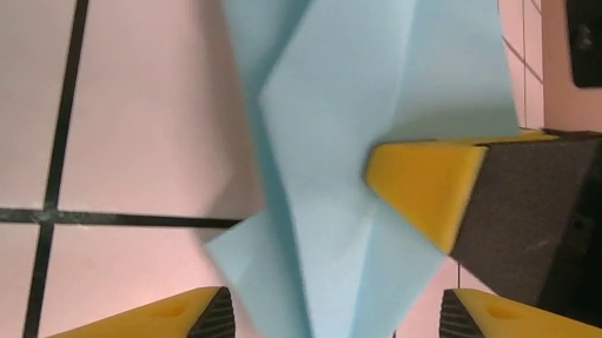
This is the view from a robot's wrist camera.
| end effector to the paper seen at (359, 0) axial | 3.4 in |
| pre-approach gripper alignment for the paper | right: 0.3 in; up: 1.8 in |
